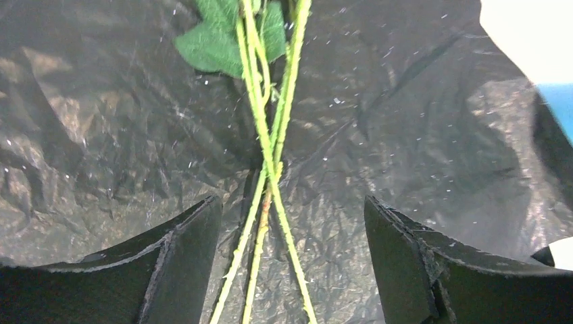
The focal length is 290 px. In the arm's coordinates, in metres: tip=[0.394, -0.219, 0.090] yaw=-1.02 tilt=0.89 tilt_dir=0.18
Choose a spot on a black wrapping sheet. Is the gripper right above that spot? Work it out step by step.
Black wrapping sheet: pixel (128, 135)
Going straight down, the gripper lands at: (256, 184)
Offset right in the picture ≈ -0.079 m
Offset up in the picture ≈ 0.033 m
Picture right, in the arm's axes = (cos(yaw), sin(yaw)) = (cos(-1.02), sin(-1.02)) = (0.523, -0.852)
Picture up, in the arm's axes = (-sin(yaw), cos(yaw)) = (0.852, 0.523)
Move = offset right × picture right + offset up × picture up = -0.079 × (0.523, -0.852) + 0.033 × (0.852, 0.523) = (-0.013, 0.085) m
New position = tip + move = (0.394, -0.219) + (-0.013, 0.085) = (0.381, -0.134) m
Length of the move = √((-0.013)² + 0.085²) = 0.086 m
Lined up (within 0.02 m)? 0.086 ≥ 0.02, so no
